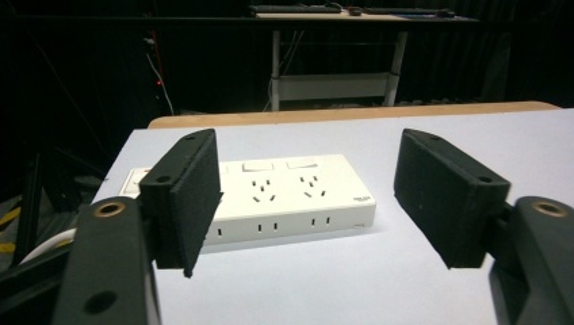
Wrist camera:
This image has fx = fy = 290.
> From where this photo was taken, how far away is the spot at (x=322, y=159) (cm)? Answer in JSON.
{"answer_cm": 31.0}
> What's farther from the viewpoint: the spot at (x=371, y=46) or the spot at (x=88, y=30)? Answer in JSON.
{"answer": "spot at (x=371, y=46)"}
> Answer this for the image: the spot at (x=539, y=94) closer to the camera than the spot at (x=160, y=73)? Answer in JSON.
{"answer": true}
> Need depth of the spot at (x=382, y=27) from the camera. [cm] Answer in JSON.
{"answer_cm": 106.7}
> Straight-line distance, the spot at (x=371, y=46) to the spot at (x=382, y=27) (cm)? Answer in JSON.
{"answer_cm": 95.5}
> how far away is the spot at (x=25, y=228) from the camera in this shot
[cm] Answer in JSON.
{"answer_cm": 102.3}
